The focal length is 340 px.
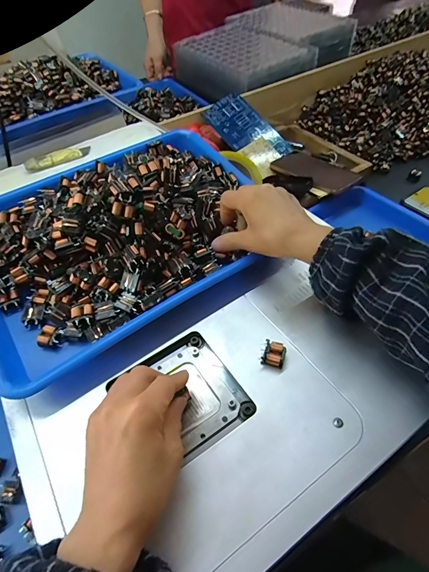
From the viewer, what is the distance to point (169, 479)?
0.704 feet

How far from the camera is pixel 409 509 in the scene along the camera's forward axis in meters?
0.95

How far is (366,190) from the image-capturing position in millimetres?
623

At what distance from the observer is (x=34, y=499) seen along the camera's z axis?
0.801ft

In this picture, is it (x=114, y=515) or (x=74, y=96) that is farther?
(x=74, y=96)

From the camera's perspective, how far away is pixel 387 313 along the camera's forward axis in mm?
255

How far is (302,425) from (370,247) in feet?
0.48

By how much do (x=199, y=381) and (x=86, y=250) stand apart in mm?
173

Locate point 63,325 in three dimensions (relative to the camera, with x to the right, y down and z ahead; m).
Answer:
(-0.145, 0.038, 0.323)

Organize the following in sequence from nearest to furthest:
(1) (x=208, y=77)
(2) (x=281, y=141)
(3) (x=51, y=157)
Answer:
(3) (x=51, y=157) < (2) (x=281, y=141) < (1) (x=208, y=77)

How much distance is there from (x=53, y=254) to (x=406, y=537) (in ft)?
3.83

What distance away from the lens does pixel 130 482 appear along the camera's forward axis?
0.641 feet

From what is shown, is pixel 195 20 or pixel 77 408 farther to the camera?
pixel 195 20

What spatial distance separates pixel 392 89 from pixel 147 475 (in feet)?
2.89

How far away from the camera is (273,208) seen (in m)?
0.31

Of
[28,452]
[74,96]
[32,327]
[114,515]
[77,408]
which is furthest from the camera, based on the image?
[74,96]

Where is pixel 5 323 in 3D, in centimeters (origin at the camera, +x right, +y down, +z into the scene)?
(-20.5, 3.6, 33.3)

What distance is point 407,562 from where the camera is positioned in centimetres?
41.7

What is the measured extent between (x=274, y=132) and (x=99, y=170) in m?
0.45

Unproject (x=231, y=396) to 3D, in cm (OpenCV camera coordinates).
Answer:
(1.5, 9.4, 28.9)

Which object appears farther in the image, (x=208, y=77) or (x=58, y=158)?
(x=208, y=77)

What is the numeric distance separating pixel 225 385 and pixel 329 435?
9.1 cm

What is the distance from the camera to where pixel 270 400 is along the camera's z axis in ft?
0.91
